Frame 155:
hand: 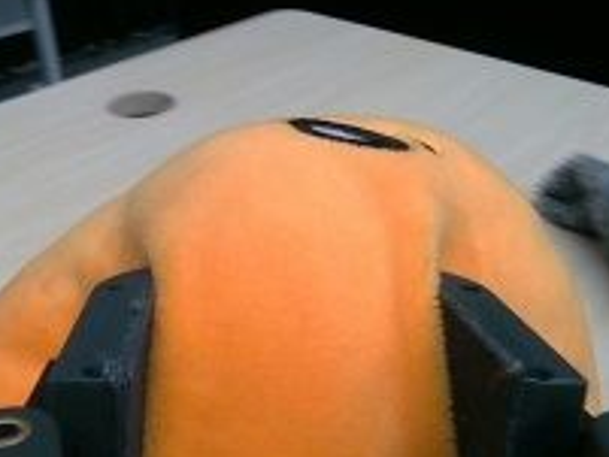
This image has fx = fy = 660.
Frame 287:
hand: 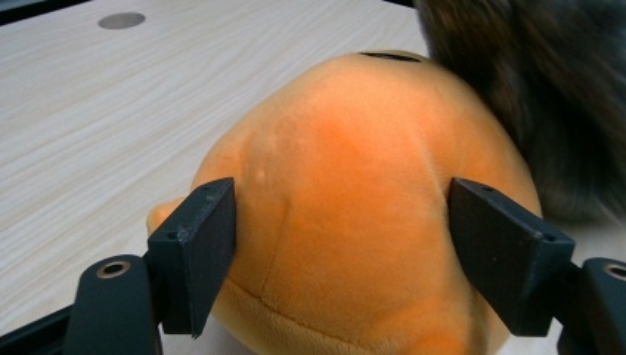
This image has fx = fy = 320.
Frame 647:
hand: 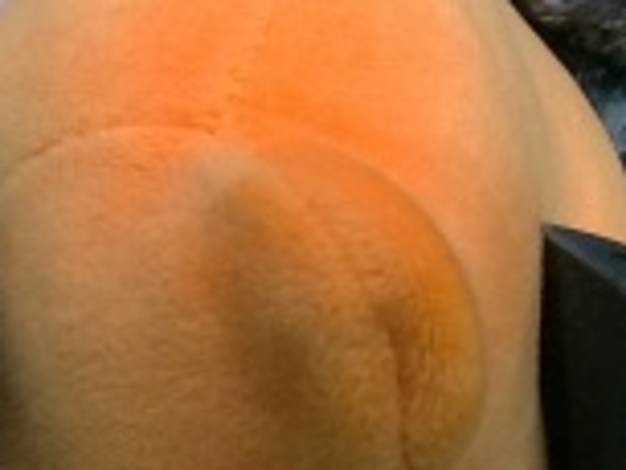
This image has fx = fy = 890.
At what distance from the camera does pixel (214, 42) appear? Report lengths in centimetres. 8.3 centimeters
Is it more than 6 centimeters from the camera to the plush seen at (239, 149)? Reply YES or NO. YES
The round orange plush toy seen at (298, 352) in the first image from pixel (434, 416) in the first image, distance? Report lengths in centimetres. 1.9 centimeters
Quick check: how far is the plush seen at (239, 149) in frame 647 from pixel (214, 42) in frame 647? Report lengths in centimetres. 1.3 centimeters
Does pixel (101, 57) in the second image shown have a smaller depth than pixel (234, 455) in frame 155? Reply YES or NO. NO
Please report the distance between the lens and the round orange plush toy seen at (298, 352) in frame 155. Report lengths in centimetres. 8.3 centimeters
